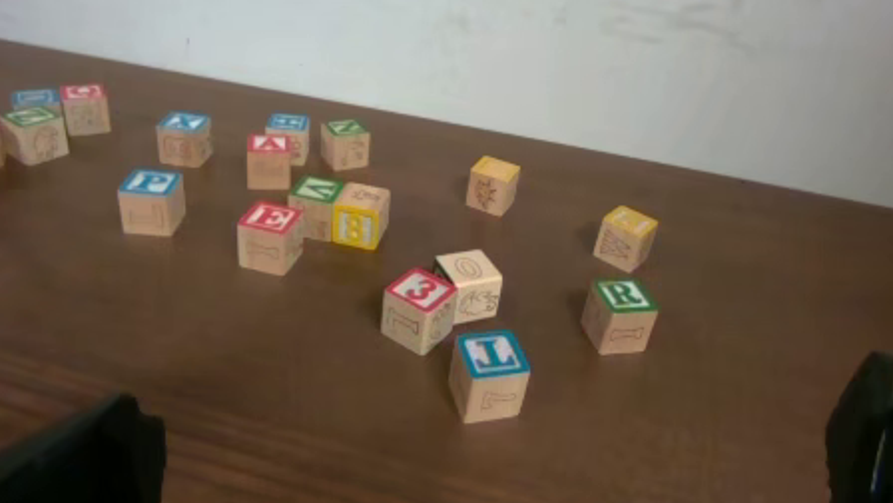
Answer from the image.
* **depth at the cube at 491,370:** 12 in
